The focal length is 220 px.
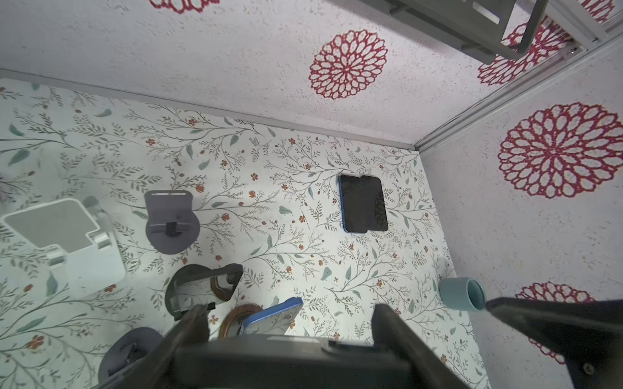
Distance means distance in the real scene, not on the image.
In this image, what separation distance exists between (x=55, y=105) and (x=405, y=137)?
88.4 centimetres

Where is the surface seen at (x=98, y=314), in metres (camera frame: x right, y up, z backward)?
(-0.290, -0.168, -0.320)

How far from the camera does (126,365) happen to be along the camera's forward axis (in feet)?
1.021

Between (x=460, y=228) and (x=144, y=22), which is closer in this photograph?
(x=144, y=22)

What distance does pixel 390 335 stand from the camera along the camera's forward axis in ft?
0.261

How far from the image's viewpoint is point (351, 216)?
0.538 m

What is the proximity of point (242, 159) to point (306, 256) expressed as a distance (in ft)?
0.808

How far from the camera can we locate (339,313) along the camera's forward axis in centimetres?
45.3

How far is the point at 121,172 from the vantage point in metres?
0.392

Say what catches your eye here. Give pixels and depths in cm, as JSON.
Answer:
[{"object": "teal cup", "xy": [460, 293], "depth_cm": 53.0}]

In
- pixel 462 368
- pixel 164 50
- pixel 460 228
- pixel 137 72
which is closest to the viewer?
pixel 164 50

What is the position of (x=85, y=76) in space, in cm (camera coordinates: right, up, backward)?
(-39.1, 20.4, -40.3)

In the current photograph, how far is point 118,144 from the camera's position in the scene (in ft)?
1.336

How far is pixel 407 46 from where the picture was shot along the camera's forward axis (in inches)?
17.74

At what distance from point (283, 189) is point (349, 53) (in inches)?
11.86

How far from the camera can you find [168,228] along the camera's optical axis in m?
0.340

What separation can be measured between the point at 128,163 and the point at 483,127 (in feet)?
3.022
